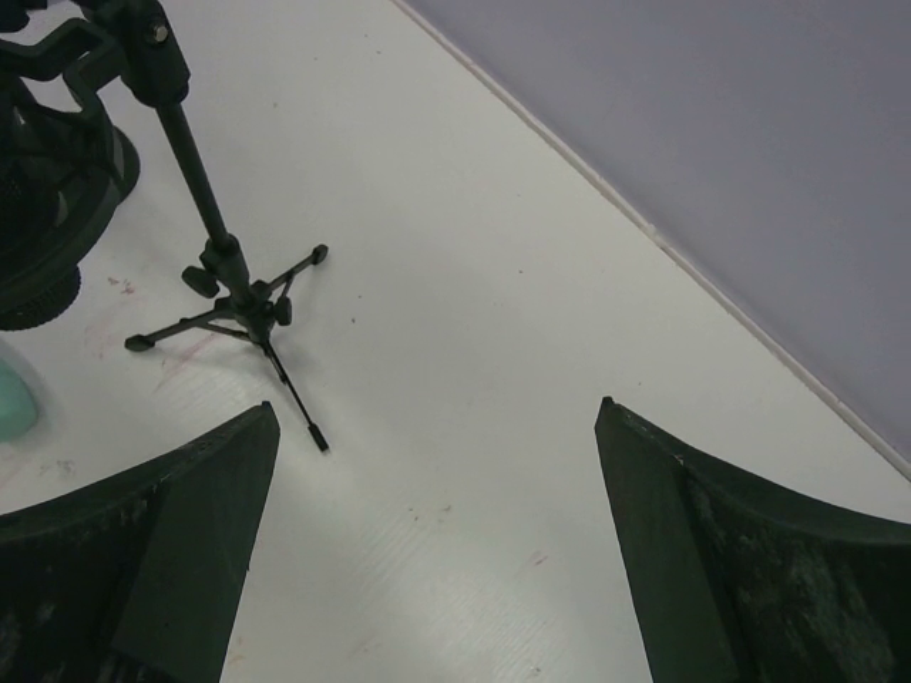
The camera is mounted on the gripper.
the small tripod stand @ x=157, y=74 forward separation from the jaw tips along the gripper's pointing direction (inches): 5
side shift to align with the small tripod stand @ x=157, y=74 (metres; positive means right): -0.11
